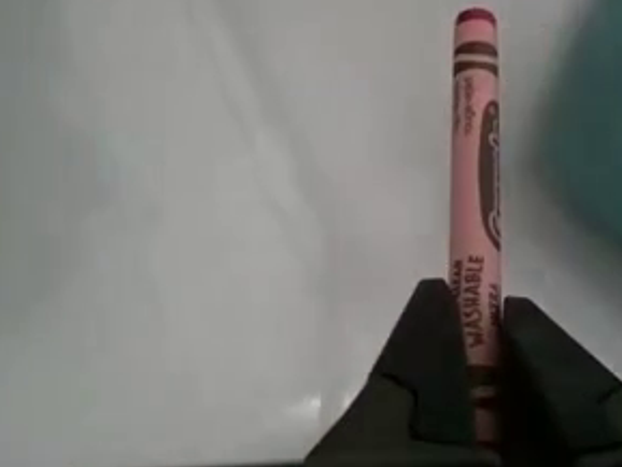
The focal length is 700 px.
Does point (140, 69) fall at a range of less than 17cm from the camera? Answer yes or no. No.
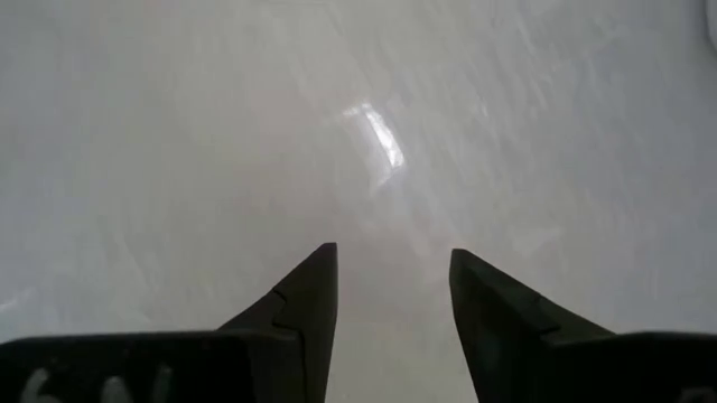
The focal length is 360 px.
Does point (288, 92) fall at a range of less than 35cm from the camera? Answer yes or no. Yes.
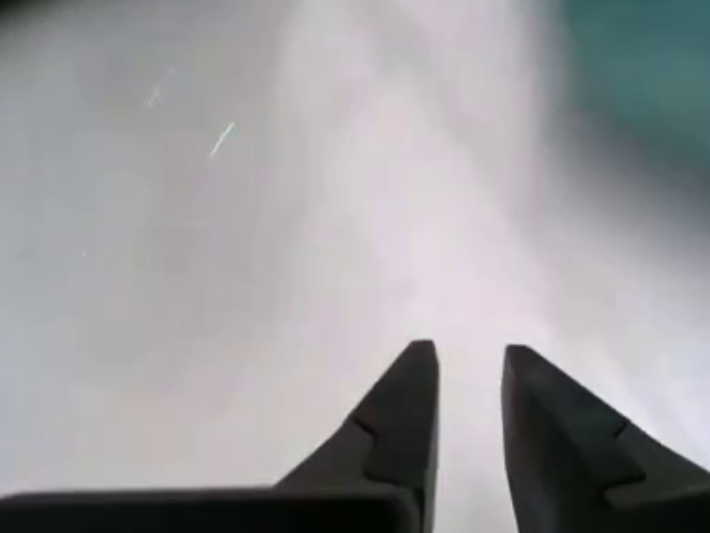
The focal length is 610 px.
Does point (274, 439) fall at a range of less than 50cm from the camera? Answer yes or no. Yes.
